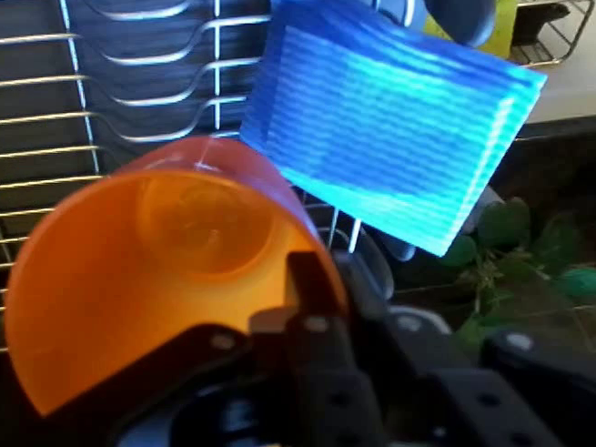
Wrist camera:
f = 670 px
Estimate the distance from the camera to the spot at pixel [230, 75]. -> 46.6 centimeters.
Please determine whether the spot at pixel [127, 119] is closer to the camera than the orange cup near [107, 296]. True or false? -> False.
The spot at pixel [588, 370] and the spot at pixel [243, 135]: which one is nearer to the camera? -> That would be the spot at pixel [588, 370].
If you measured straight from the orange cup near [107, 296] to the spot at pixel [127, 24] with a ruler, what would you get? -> roughly 27.8 centimeters
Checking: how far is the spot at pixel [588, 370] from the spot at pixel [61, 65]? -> About 40.6 centimeters.
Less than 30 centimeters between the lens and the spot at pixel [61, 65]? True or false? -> False.
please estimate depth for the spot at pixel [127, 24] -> Maybe 42.5 centimeters.
